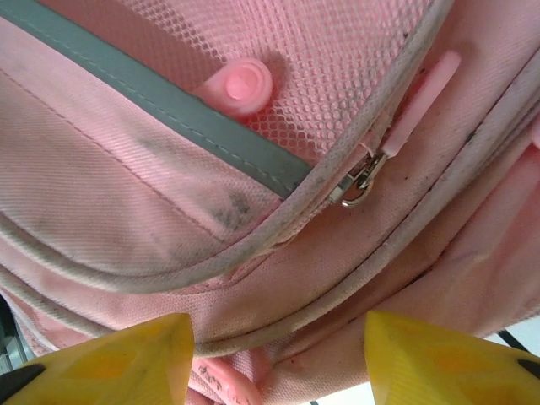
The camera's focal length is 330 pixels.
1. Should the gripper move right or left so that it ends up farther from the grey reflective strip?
Right
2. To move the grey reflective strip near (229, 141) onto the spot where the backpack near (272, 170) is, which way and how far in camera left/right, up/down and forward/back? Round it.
Right: 1 cm, down: 1 cm, back: 0 cm
